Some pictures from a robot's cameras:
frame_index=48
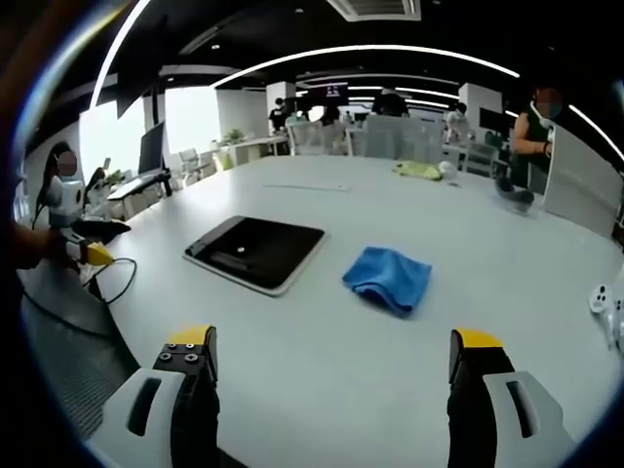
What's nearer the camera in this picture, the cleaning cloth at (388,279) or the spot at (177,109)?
the cleaning cloth at (388,279)
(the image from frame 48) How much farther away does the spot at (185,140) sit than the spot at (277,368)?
3.90 m
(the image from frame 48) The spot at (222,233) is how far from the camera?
0.38 m
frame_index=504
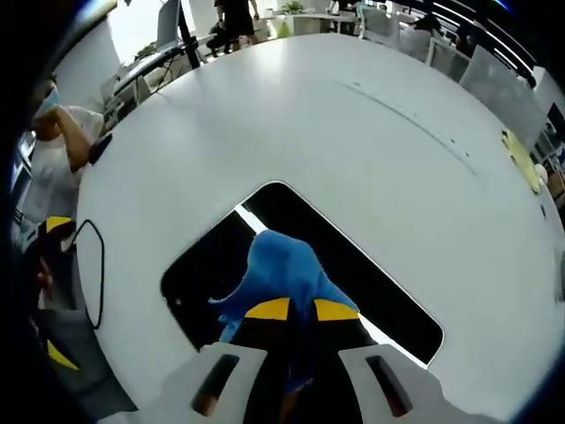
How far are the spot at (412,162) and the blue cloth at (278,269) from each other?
0.20 m
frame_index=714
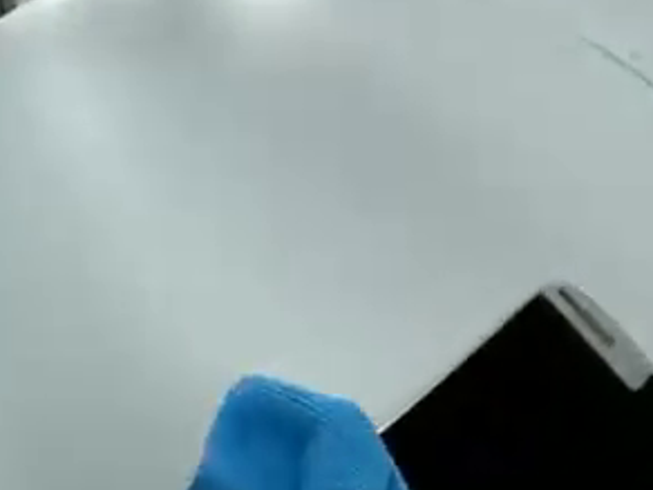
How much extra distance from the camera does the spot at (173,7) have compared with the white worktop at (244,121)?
0.10 m
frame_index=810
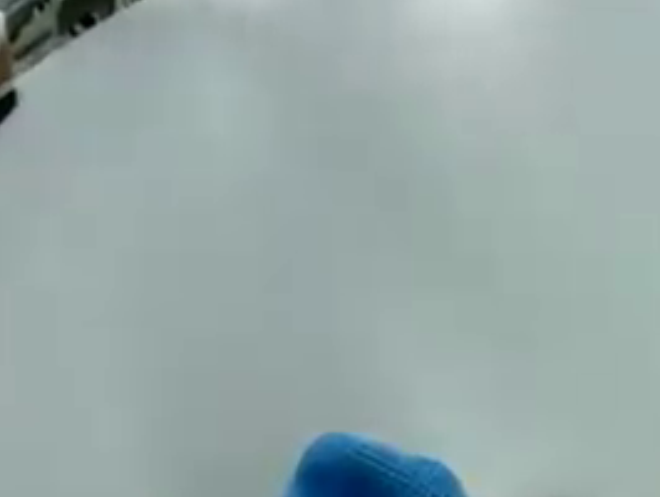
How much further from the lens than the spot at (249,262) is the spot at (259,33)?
0.13 m
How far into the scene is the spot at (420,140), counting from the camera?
0.23 m
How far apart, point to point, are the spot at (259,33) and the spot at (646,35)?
0.24 m
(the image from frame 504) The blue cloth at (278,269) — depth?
0.12 m
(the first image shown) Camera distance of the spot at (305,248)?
0.32 m
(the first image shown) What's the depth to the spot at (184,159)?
3.45 m
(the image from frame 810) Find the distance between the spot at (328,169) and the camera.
0.23 m
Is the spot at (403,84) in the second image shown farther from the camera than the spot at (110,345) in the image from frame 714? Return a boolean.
true
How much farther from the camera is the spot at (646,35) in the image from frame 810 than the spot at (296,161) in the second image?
0.06 m
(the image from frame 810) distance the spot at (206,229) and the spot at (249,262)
0.03 m
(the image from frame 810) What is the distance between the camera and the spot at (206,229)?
0.22 m
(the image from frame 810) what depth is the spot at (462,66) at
0.26 m
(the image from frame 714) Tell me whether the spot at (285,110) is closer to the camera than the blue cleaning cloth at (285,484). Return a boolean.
false
